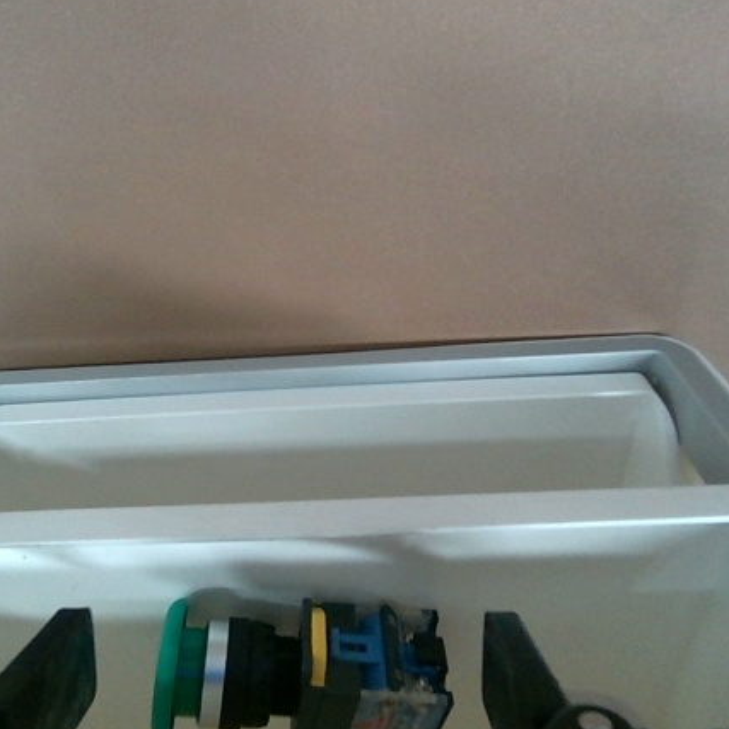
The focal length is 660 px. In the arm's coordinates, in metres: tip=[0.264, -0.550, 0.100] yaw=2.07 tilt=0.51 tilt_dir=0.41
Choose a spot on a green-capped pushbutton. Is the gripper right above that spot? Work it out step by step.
Green-capped pushbutton: at (241, 673)
Where the gripper would land: (295, 583)
Gap right in the picture ≈ -0.013 m
Gap up in the picture ≈ -0.013 m
Picture right, in the arm's axes = (cos(yaw), sin(yaw)) = (cos(2.07), sin(2.07)) = (-0.479, 0.878)
Picture up, in the arm's axes = (-sin(yaw), cos(yaw)) = (-0.878, -0.479)
Move = gap right × picture right + gap up × picture up = -0.013 × (-0.479, 0.878) + (-0.013) × (-0.878, -0.479) = (0.018, -0.005) m
Target = tip + move = (0.264, -0.550) + (0.018, -0.005) = (0.282, -0.555) m
Distance to move = √(0.018² + (-0.005)²) = 0.019 m
Lined up (within 0.02 m)? 0.019 < 0.02, so yes
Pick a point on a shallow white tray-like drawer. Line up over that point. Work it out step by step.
Shallow white tray-like drawer: at (292, 519)
Where the gripper would land: (295, 583)
Gap right in the picture ≈ 0.000 m
Gap up in the picture ≈ 0.021 m
Picture right, in the arm's axes = (cos(yaw), sin(yaw)) = (cos(2.07), sin(2.07)) = (-0.479, 0.878)
Picture up, in the arm's axes = (-sin(yaw), cos(yaw)) = (-0.878, -0.479)
Move = gap right × picture right + gap up × picture up = 0.000 × (-0.479, 0.878) + 0.021 × (-0.878, -0.479) = (-0.018, -0.010) m
Target = tip + move = (0.264, -0.550) + (-0.018, -0.010) = (0.246, -0.560) m
Distance to move = √((-0.018)² + (-0.010)²) = 0.021 m
Lined up before the move (within 0.02 m)? 0.021 ≥ 0.02, so no
